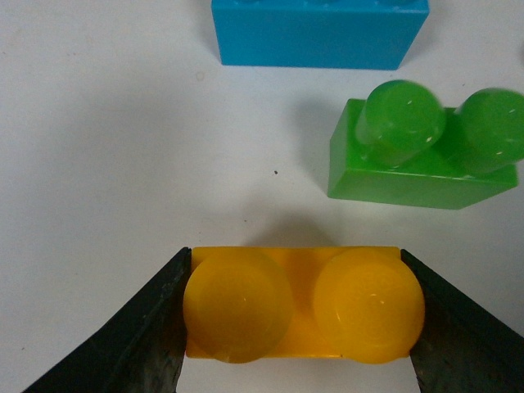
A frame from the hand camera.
How far is the yellow block from where the picture was taken? Roughly is fine.
Answer:
0.08 m
Let me know the length of the yellow block. Roughly is fine.
Answer:
0.06 m
How much is the width of the yellow block? Roughly is fine.
Answer:
0.03 m
